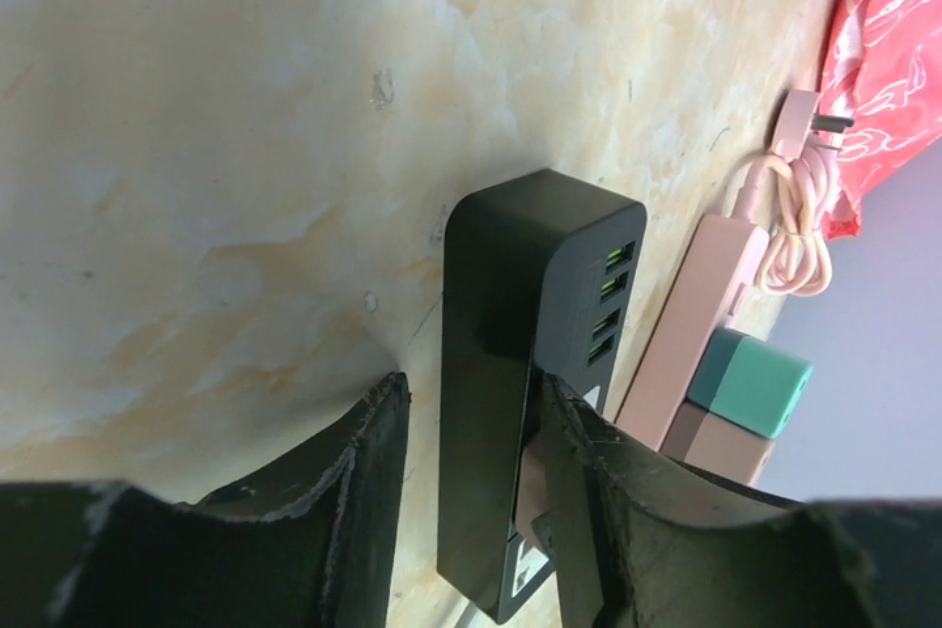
Want the pink adapter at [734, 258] closer to the image centre? Push it from which side, left or right?
right
If the gripper shifted slightly right, as seen from its camera, would its distance to the green block at [750, 380] become larger or smaller?
smaller
Should a person facing the camera turn right to look at the pink adapter?
no
